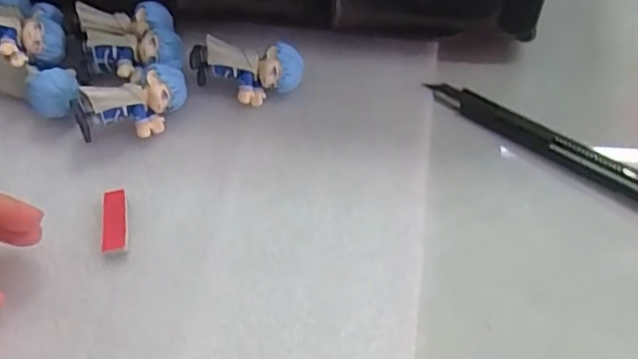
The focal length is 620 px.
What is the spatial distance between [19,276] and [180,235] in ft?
0.255

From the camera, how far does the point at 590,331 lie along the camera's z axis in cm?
28.1

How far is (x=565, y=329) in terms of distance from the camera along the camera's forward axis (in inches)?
11.11

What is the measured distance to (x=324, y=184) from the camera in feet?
1.073

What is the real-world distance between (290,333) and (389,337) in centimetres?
4.4

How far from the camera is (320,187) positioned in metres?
0.327

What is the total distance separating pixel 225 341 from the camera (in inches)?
10.92

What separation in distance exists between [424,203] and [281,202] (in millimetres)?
74

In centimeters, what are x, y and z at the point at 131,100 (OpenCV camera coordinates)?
(-10.2, -4.3, 33.8)

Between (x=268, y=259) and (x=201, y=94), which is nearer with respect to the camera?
(x=268, y=259)

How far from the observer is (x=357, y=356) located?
0.270 m

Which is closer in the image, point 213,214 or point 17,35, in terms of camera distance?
point 213,214

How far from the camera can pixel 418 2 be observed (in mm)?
376

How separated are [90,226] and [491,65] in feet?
0.830

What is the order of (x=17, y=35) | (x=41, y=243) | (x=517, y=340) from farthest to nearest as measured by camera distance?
(x=17, y=35), (x=41, y=243), (x=517, y=340)

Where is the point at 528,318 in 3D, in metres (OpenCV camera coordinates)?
(0.096, 0.064, 0.286)

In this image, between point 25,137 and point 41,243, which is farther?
point 25,137

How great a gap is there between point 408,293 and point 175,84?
0.574 ft

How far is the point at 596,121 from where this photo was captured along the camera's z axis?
1.153ft

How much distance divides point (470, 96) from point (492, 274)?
0.377ft

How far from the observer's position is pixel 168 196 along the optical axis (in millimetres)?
329

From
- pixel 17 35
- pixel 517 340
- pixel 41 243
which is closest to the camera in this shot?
pixel 517 340

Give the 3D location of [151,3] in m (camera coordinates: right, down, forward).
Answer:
(-0.102, -0.108, 0.379)
